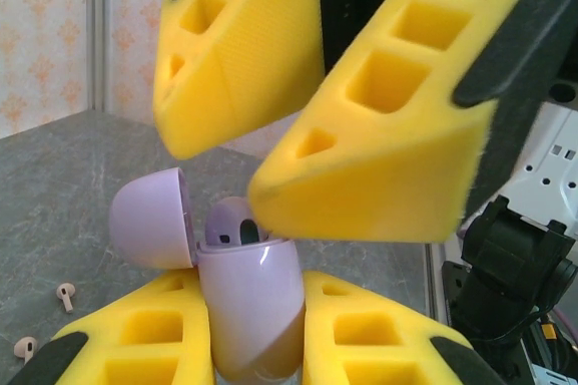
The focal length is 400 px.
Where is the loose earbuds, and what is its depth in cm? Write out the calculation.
Pixel: (64, 295)
Edges: (66, 283), (66, 310)
Size in pixels = 310 − 283 = 27 px
Physical size ≈ 2.6 cm
Depth = focal length × physical size / size in pixels = 400 × 2.6 / 27 = 38.5 cm
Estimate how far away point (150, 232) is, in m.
0.074
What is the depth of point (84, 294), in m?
0.396
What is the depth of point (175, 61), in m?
0.088
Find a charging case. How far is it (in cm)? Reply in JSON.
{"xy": [246, 289], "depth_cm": 6.9}
